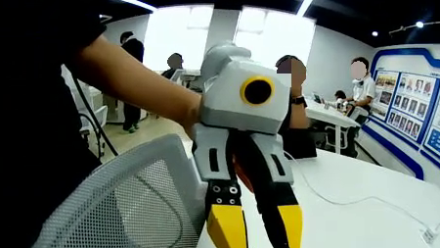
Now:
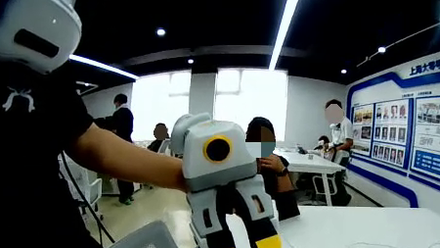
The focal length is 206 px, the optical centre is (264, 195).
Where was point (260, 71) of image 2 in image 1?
[287, 15]
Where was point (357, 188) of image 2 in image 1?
[365, 148]
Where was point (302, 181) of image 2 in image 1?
[314, 129]
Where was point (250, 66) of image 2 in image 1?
[277, 9]
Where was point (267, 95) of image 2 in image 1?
[291, 40]
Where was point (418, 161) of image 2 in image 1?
[433, 140]
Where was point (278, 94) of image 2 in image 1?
[302, 41]
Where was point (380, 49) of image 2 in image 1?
[418, 23]
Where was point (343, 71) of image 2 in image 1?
[374, 33]
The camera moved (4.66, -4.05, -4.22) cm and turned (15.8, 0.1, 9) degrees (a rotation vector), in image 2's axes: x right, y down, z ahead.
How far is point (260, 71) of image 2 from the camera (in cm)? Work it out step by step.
Match in image 1: (287, 15)
Lens distortion: too large to triangulate
Depth by eye ≈ 426.5 cm
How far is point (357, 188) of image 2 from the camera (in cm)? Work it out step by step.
Match in image 1: (365, 148)
Lens distortion: too large to triangulate
Depth by eye ≈ 413.2 cm
